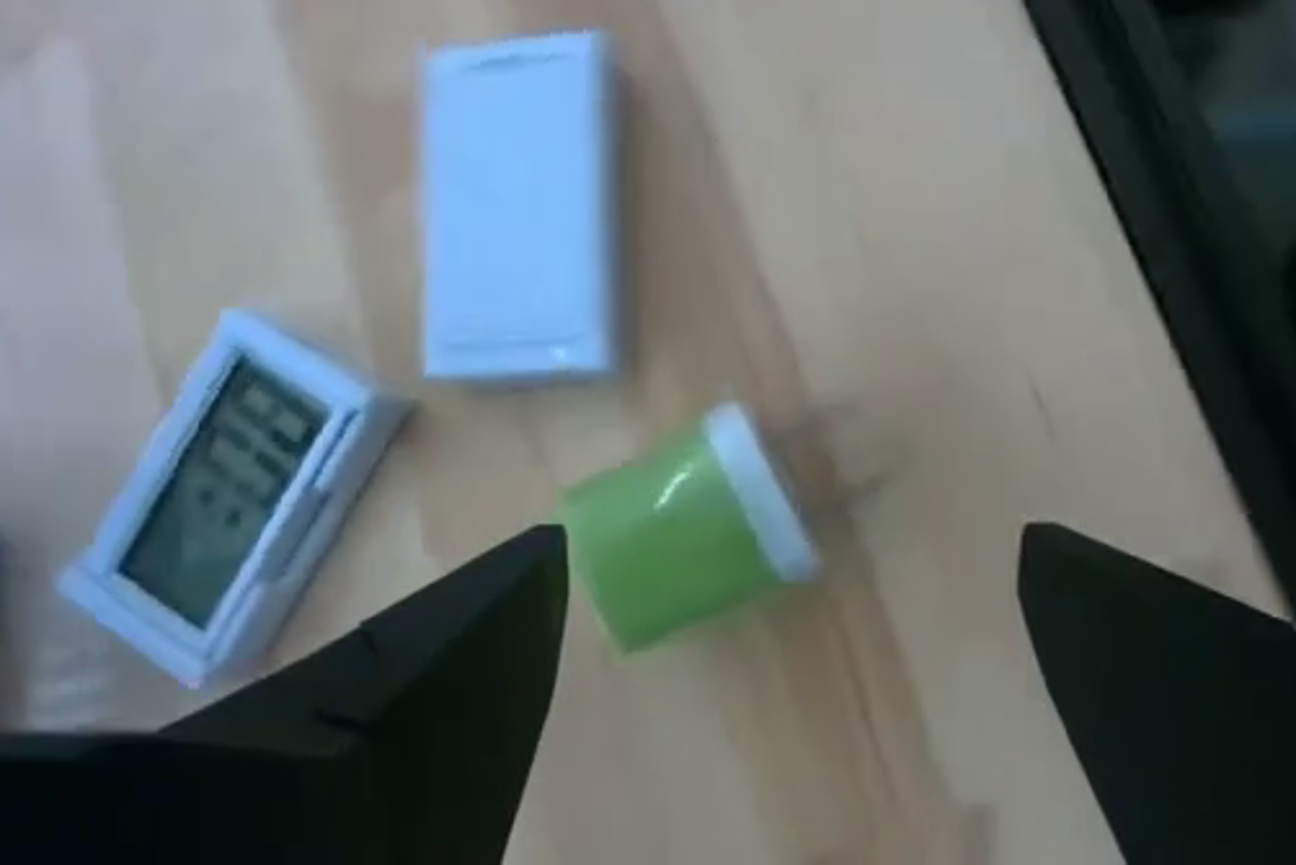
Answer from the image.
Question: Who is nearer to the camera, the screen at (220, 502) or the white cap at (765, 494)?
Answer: The white cap

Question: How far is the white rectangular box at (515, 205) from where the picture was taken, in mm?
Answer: 144 millimeters

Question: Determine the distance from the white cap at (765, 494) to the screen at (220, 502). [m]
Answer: 0.100 meters

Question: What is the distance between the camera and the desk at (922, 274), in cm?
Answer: 15.0 centimeters

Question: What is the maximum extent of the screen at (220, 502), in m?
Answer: 0.045 meters

